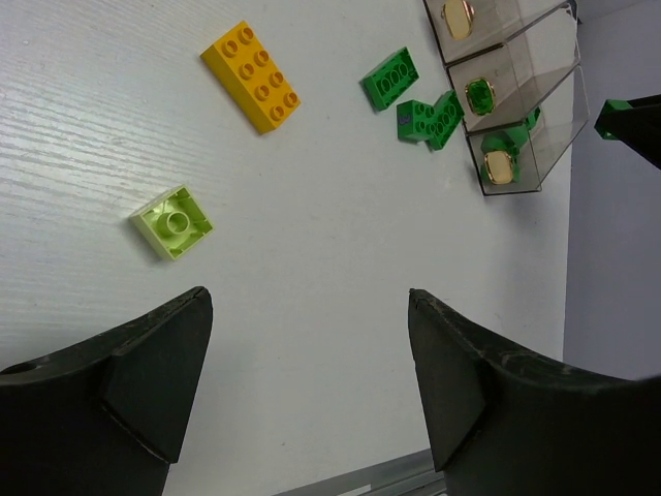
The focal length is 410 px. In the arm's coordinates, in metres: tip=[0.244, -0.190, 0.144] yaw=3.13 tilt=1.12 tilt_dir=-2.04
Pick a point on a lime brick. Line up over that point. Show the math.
Lime brick: pixel (174, 221)
Going straight down, the gripper lands at: (167, 287)
Offset right in the image: about -0.003 m
Offset up in the image: about 0.039 m
Image right, in the arm's axes = (cos(yaw), sin(yaw)) = (cos(3.13), sin(3.13)) = (-1.000, 0.012)
Image up, in the arm's axes = (-sin(yaw), cos(yaw)) = (-0.012, -1.000)
Move = offset right * image right + offset up * image up = -0.003 * (-1.000, 0.012) + 0.039 * (-0.012, -1.000) = (0.003, -0.039) m
Target = tip + move = (0.244, -0.190) + (0.003, -0.039) = (0.247, -0.229) m
Length of the move = sqrt(0.003^2 + (-0.039)^2) = 0.039 m
Lined up before moving (within 0.02 m)? 0.039 >= 0.02, so no
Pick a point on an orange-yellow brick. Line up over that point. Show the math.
Orange-yellow brick: pixel (252, 76)
Going straight down, the gripper lands at: (167, 287)
Offset right in the image: about 0.041 m
Offset up in the image: about 0.135 m
Image right, in the arm's axes = (cos(yaw), sin(yaw)) = (cos(3.13), sin(3.13)) = (-1.000, 0.012)
Image up, in the arm's axes = (-sin(yaw), cos(yaw)) = (-0.012, -1.000)
Move = offset right * image right + offset up * image up = 0.041 * (-1.000, 0.012) + 0.135 * (-0.012, -1.000) = (-0.043, -0.135) m
Target = tip + move = (0.244, -0.190) + (-0.043, -0.135) = (0.201, -0.325) m
Length of the move = sqrt((-0.043)^2 + (-0.135)^2) = 0.142 m
Lined up before moving (within 0.02 m)? 0.142 >= 0.02, so no
